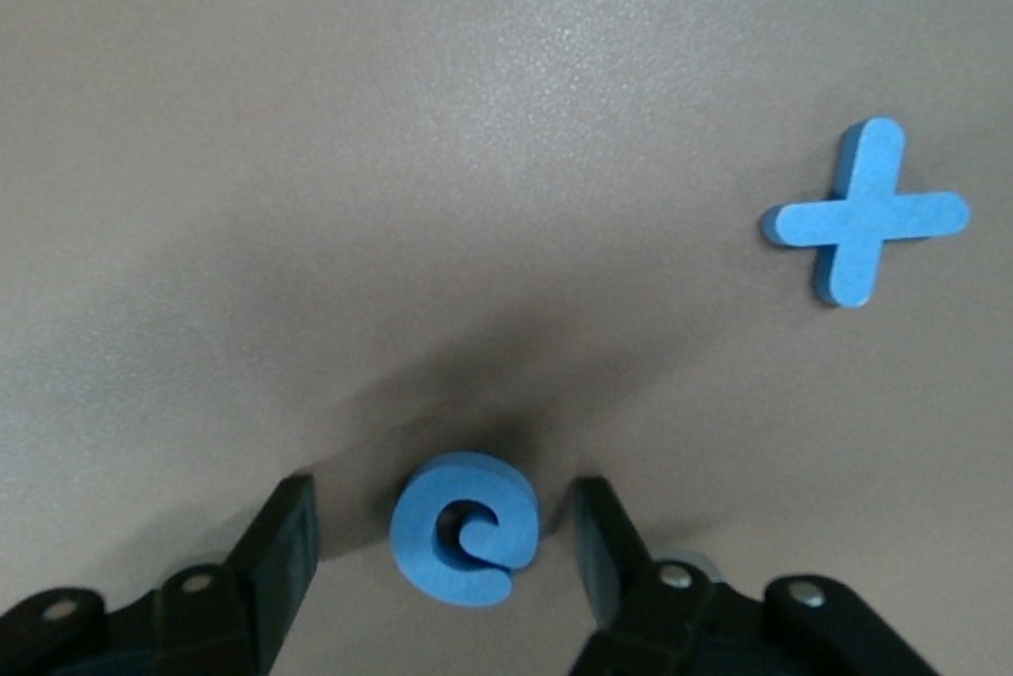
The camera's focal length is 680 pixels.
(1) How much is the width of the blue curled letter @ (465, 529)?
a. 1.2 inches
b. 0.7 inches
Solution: a
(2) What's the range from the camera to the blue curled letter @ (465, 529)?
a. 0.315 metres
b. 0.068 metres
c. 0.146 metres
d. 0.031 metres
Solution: c
